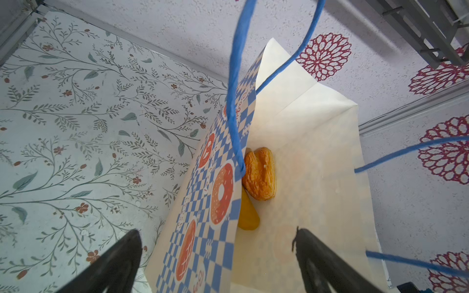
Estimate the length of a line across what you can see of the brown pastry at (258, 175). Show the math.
Actual size: about 10.0 cm
Endpoints: (256, 149), (260, 200)
Size in the image = sqrt((260 - 256)^2 + (200 - 149)^2) = 51 px
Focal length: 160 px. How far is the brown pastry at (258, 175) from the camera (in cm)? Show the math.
Depth = focal length * actual size / size in the image = 160 * 10.0 / 51 = 31.4 cm
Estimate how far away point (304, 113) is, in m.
0.250
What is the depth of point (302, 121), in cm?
26.5
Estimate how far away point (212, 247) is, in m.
0.117
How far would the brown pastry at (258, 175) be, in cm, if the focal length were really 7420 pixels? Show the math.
Depth = focal length * actual size / size in the image = 7420 * 10.0 / 51 = 1454.9 cm
